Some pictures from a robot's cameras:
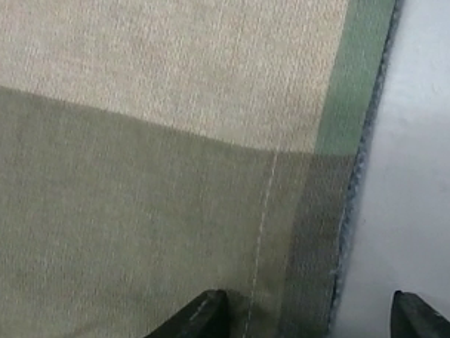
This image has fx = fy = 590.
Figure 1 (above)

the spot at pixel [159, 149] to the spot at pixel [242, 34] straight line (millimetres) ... 34
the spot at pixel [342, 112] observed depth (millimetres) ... 143
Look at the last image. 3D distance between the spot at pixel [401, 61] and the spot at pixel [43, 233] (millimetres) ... 99
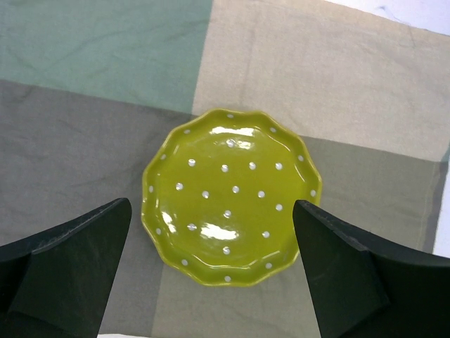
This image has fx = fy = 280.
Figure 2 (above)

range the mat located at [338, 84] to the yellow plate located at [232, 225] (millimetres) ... 201
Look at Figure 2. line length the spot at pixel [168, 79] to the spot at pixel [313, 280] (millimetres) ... 248
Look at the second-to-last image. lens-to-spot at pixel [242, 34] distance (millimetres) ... 145
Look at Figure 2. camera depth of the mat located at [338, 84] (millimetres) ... 315
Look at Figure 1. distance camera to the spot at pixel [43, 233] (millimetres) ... 151
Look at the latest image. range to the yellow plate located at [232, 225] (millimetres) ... 307
